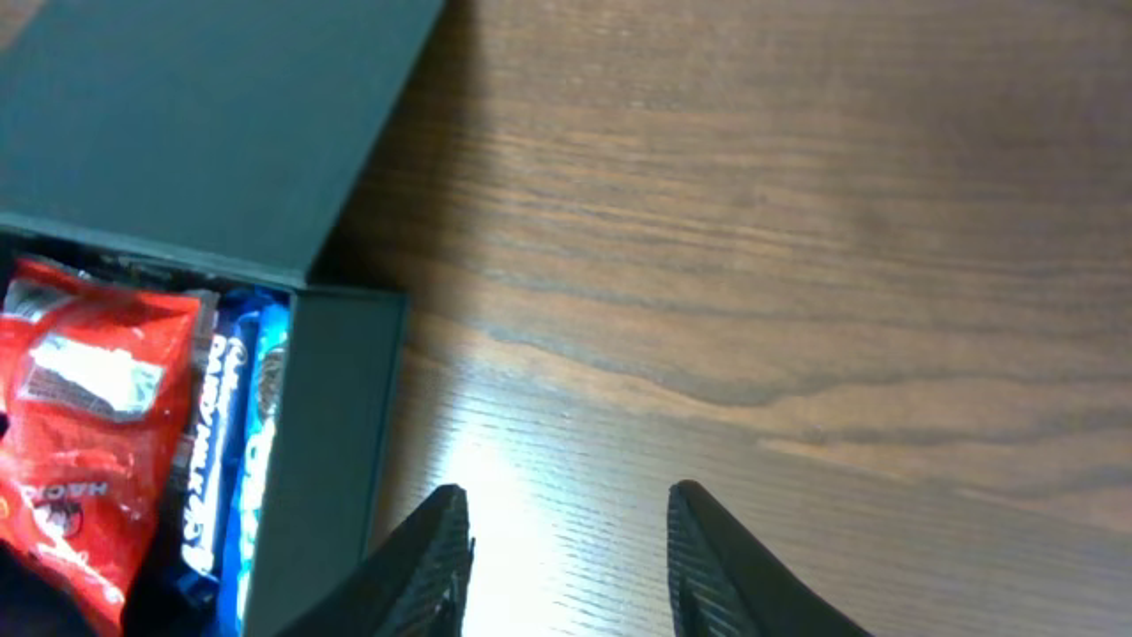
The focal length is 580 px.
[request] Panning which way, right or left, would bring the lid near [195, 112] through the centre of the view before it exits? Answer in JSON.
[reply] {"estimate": "left"}
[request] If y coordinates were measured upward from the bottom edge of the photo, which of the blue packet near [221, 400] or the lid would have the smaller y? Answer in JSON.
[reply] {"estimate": "the blue packet"}
